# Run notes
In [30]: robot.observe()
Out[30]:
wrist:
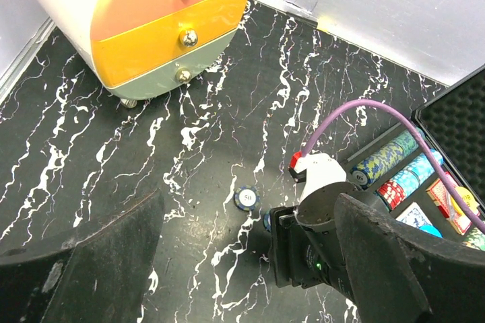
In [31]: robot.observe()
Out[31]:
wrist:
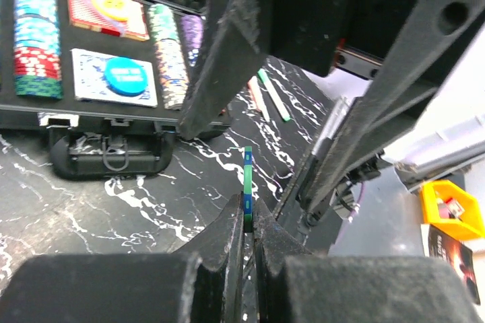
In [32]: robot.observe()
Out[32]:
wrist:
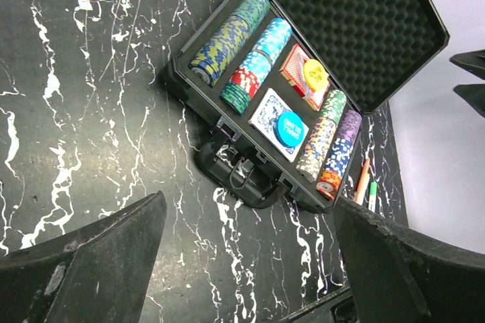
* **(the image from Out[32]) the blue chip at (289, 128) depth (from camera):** 40.2 centimeters
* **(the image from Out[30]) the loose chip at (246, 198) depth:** 45.3 centimeters
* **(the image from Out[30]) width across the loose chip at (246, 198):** 4.1 centimeters
